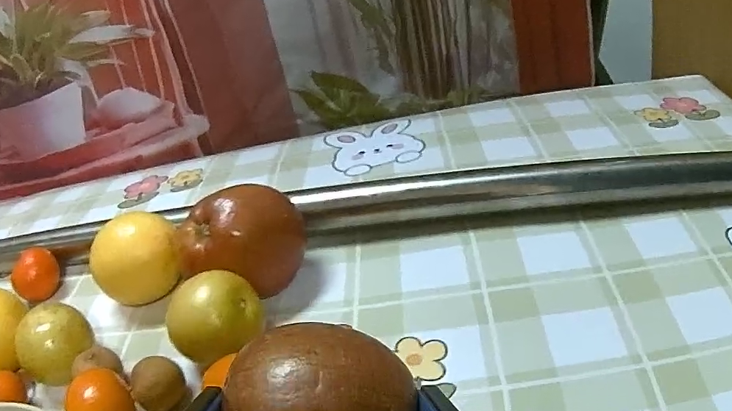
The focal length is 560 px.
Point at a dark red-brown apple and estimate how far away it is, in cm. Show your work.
Pixel: (249, 237)
Edge pixels: (185, 220), (304, 252)
Apparent size = sqrt((304 - 185)^2 + (252 - 220)^2) = 123 px
Physical size ≈ 6.7 cm
Depth = focal length * physical size / apparent size = 560 * 6.7 / 123 = 30.5 cm
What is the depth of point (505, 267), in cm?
29.1
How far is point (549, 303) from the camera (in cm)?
26.2
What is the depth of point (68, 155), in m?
0.724
